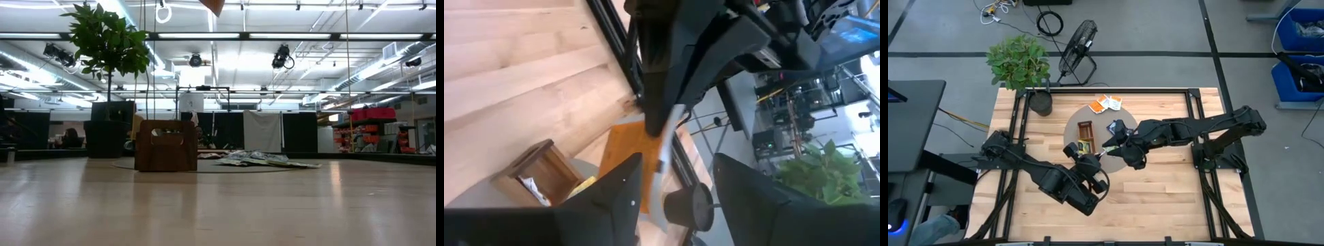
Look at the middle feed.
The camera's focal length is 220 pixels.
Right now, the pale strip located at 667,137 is 2cm from the gripper tips.
